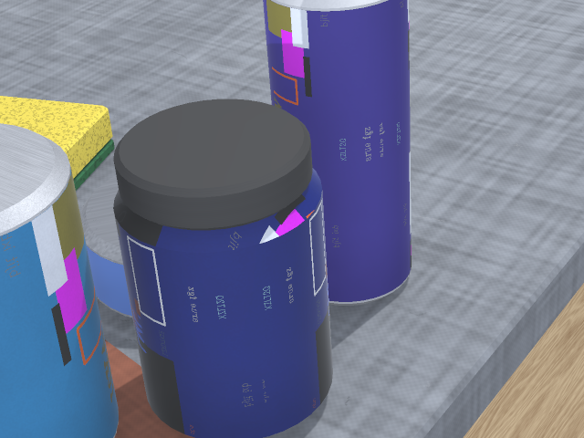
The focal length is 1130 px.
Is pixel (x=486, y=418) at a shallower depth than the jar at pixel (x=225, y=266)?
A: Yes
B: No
B
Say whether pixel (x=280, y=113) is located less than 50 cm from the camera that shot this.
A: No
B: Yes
B
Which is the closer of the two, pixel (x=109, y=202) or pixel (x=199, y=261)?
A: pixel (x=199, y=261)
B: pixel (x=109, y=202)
A
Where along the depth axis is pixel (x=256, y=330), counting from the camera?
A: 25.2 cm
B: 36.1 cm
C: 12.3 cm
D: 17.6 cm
B
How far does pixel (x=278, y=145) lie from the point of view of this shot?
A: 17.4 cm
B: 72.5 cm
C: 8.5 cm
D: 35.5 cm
D
